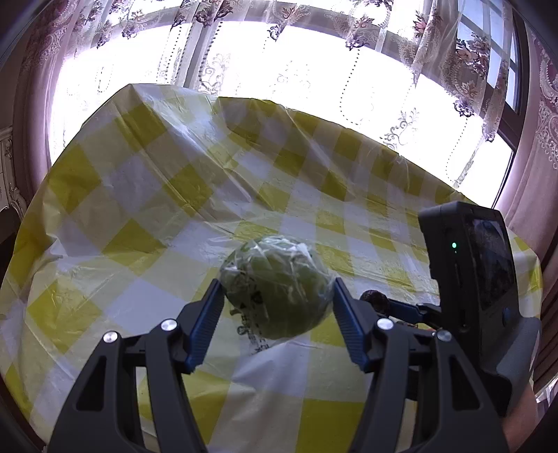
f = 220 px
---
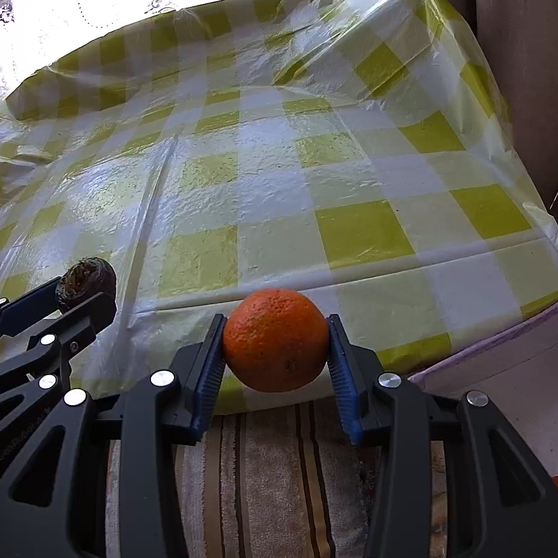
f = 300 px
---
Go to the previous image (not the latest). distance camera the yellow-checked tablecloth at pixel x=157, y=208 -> I'd estimate 9 inches.
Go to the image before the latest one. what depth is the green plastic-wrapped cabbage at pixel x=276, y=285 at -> Roughly 4 inches from the viewpoint.
